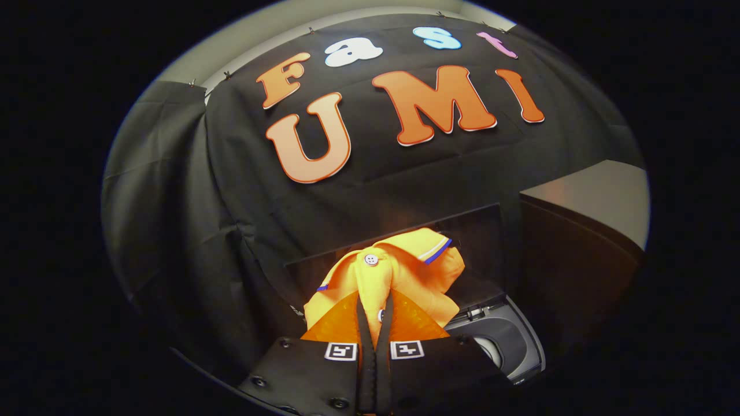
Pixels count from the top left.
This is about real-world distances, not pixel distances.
Q1. How far from pixel column 271, row 161 is pixel column 500, row 309? Say it as you would aloud.
A1. Thirty-four inches

Q2. Looking at this photo, what's the depth of pixel column 395, row 185? Say it as you would aloud.
A2. Twenty-four inches

Q3. What is the range offset of pixel column 421, row 117 behind pixel column 500, row 309? Say it as you would aloud.
A3. Eleven inches

